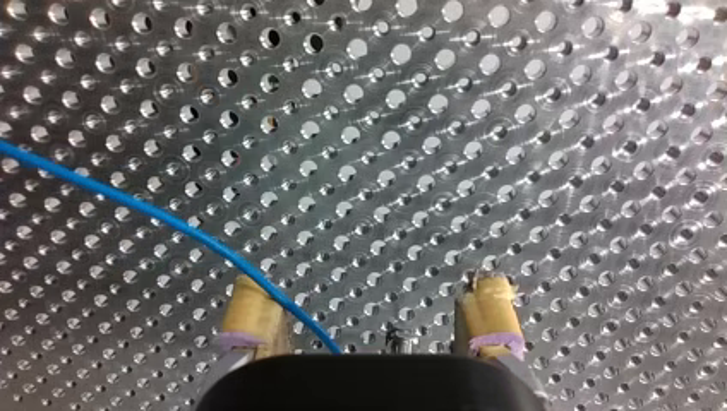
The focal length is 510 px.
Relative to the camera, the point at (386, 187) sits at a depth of 260 mm.
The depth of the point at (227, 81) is 248 mm.
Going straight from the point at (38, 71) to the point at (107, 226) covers 86 mm.
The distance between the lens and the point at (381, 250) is 277 mm.
